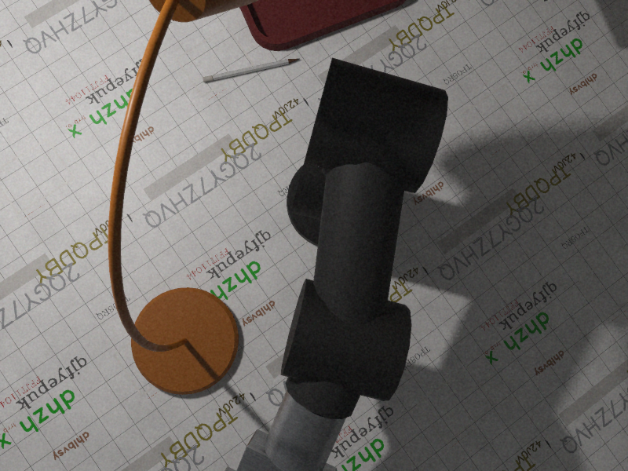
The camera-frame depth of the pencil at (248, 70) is 79 centimetres.
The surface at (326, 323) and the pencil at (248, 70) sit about 44 centimetres from each other.
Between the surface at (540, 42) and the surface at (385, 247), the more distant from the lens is the surface at (540, 42).
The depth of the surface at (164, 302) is 73 centimetres.
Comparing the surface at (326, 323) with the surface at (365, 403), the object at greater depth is the surface at (365, 403).
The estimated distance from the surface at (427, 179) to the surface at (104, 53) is 51 centimetres.
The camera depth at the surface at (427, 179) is 80 centimetres.
